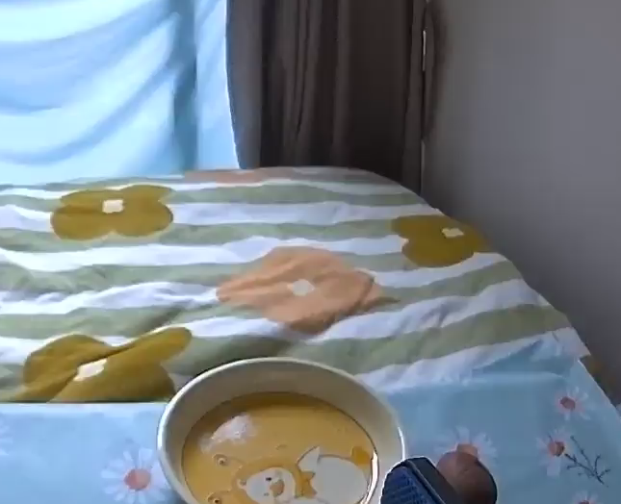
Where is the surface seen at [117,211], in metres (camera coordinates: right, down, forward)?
(-0.409, -0.091, 1.222)

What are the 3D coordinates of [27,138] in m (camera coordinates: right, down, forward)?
(-0.788, -0.339, 1.530)

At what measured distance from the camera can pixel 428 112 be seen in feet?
5.46

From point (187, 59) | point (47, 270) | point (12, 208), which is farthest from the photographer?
point (187, 59)

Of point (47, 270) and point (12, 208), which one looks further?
point (12, 208)

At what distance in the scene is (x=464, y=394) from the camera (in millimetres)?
576

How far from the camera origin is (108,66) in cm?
155.0

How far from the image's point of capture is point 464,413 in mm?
553

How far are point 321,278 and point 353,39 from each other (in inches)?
32.56

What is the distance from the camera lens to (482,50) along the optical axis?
140.2cm

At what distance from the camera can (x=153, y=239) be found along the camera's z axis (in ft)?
3.79

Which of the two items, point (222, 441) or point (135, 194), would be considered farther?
point (135, 194)

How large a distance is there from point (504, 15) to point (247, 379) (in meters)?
1.16

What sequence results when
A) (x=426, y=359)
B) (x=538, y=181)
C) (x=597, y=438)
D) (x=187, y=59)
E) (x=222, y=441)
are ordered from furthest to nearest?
1. (x=187, y=59)
2. (x=538, y=181)
3. (x=426, y=359)
4. (x=597, y=438)
5. (x=222, y=441)

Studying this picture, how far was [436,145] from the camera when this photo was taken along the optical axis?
166.3 cm

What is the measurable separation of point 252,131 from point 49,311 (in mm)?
907

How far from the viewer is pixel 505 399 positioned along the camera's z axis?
1.889ft

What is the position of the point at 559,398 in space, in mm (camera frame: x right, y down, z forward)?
(275, 146, 583)

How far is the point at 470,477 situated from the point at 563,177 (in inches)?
37.23

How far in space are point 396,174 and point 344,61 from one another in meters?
0.37

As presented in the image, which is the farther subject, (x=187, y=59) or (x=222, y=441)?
(x=187, y=59)

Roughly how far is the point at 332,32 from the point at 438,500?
63.27 inches

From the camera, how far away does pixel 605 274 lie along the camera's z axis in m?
1.11
